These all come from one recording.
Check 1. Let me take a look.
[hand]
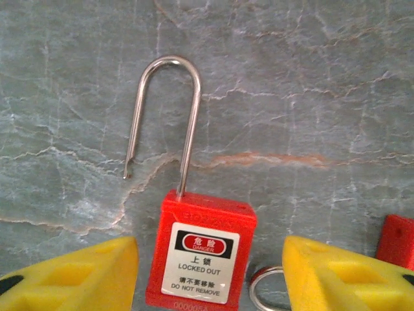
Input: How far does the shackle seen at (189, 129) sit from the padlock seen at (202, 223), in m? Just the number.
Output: 0.043
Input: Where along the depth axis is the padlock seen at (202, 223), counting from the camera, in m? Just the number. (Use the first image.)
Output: 0.098
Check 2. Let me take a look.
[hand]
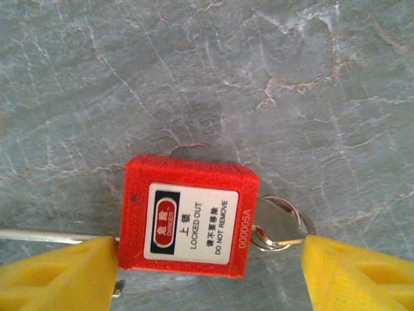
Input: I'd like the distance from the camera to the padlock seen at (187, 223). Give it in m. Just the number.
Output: 0.084
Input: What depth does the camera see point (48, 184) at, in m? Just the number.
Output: 0.101
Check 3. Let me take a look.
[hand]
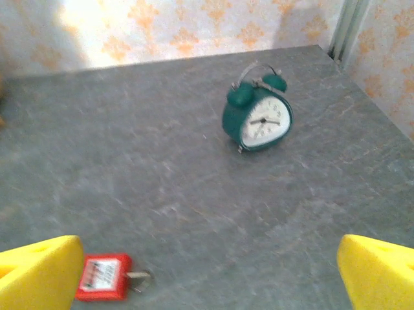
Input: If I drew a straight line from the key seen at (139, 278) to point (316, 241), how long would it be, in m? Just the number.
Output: 0.191
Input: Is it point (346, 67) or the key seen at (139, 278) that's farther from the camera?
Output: point (346, 67)
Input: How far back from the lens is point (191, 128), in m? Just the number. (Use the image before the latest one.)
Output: 0.105
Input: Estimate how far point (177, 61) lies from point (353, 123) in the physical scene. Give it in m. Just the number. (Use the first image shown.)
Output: 0.086
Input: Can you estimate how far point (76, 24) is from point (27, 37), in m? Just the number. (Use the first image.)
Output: 0.023
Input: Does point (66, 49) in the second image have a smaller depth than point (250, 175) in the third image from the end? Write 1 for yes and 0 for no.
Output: 1
